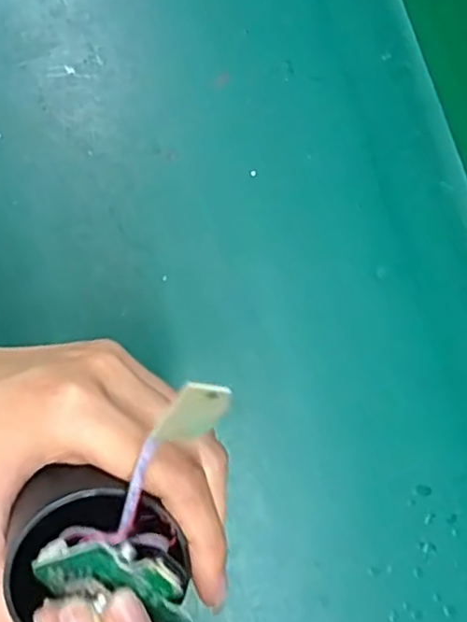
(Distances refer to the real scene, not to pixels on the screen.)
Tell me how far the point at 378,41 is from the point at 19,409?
0.34 metres

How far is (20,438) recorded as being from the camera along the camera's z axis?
20.1 cm

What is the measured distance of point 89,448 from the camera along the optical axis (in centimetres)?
19.8

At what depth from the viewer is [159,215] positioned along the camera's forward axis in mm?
392

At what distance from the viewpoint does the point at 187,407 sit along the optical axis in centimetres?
17.8

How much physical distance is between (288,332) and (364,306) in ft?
0.16

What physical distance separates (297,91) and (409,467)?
0.23 metres

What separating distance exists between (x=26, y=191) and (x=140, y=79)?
0.330 ft

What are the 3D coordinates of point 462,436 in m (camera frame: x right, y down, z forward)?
(0.128, 0.068, 0.414)

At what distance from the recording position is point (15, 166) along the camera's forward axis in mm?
379

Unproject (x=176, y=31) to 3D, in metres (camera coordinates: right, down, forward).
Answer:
(-0.037, -0.180, 0.393)

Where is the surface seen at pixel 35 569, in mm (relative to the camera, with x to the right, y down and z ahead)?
(-57, 71, 191)

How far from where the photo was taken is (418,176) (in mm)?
416

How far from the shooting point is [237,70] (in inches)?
15.73

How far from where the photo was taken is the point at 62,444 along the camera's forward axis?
19.8 centimetres

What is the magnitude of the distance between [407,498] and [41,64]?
13.34 inches

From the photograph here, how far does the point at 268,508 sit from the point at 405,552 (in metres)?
0.08

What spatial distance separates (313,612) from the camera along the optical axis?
0.40 metres
